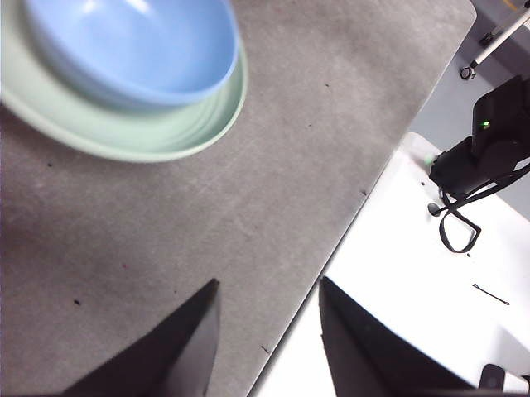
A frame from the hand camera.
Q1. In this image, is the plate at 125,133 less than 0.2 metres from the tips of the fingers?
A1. No.

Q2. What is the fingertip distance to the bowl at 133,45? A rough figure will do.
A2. 0.30 metres.

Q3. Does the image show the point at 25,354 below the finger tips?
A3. Yes.

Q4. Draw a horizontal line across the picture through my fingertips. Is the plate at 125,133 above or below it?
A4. Above.

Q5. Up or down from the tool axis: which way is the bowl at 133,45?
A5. Up.

